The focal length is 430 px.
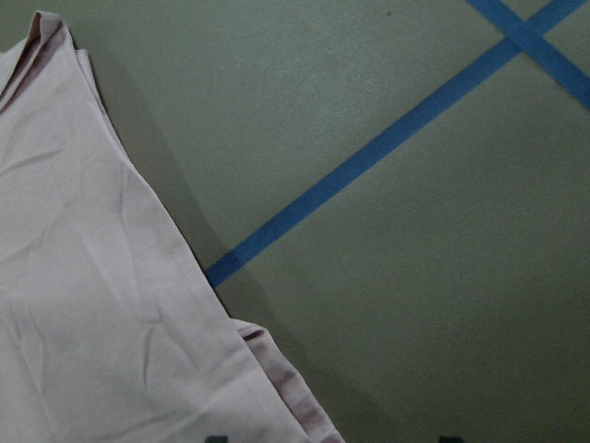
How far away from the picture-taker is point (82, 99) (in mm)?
247

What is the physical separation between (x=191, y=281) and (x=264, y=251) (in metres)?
0.036

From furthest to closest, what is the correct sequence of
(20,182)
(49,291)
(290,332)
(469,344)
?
(20,182)
(49,291)
(290,332)
(469,344)

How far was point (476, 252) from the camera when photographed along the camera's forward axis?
0.173 m

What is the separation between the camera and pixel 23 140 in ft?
0.832

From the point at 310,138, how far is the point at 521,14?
10.8 centimetres

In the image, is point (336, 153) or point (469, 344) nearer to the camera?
point (469, 344)

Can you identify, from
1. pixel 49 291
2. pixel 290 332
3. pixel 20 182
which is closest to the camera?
pixel 290 332

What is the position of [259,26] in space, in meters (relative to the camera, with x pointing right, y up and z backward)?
(-0.020, 0.103, -0.228)

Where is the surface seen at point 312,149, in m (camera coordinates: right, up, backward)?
(0.008, 0.034, -0.203)

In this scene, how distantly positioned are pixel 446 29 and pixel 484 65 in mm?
26

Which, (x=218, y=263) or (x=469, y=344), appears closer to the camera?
(x=469, y=344)

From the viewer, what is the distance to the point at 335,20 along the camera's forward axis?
0.216 m

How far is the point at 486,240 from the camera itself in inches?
6.80

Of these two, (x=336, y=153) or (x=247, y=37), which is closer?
(x=336, y=153)

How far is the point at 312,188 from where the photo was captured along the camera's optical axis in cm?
19.9

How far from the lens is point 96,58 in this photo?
0.837 feet

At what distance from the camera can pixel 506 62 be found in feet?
0.612

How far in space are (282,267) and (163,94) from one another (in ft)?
0.393

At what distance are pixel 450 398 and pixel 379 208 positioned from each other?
0.081 metres

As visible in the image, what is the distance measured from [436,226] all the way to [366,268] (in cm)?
3.4

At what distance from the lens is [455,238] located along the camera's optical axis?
176 mm

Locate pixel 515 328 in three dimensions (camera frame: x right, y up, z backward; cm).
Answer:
(8.4, -4.1, -16.3)
